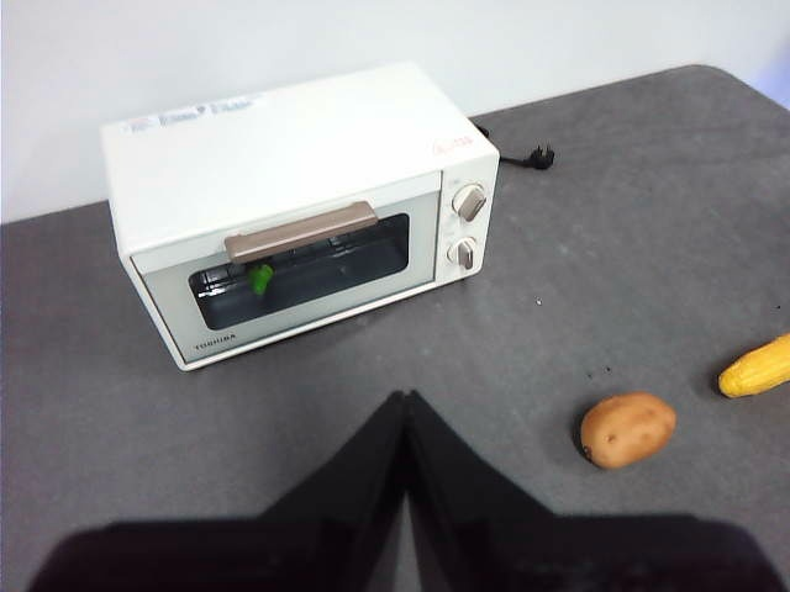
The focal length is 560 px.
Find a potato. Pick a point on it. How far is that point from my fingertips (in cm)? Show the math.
Where the fingertips would meet: at (409, 431), depth ≈ 12.3 cm
Potato: at (630, 426), depth ≈ 51.9 cm
Forward = object depth - fingertip depth = 51.9 - 12.3 = 39.6 cm
Right of the fingertips ≈ 20.7 cm
Down from the fingertips ≈ 9.0 cm
Total distance = √(forward² + right² + down²) = √(39.6² + 20.7² + 9.0²) = 45.6 cm
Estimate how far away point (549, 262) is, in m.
0.736
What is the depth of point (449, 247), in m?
0.627
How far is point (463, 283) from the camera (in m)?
0.711
